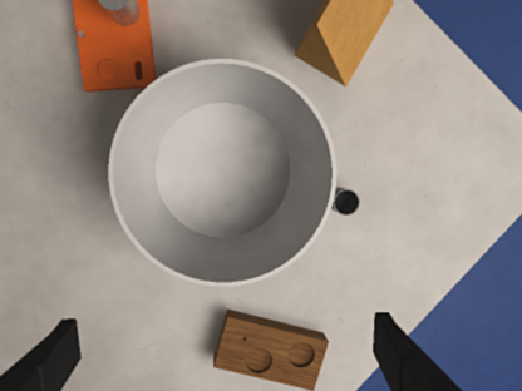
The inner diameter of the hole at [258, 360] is 0.035 m.
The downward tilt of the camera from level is 83°.
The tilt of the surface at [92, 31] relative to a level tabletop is 1°.
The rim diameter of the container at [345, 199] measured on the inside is 0.031 m.
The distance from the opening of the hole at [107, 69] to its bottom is 0.004 m.
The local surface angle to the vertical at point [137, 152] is 12°.
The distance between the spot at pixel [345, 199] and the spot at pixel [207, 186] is 0.182 m.
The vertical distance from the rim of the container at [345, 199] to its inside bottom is 0.041 m.
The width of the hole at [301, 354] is 0.035 m.
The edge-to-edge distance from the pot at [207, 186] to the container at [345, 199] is 0.036 m.
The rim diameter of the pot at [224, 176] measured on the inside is 0.224 m.
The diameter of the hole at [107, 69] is 0.025 m.
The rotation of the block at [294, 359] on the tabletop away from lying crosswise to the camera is 16°.
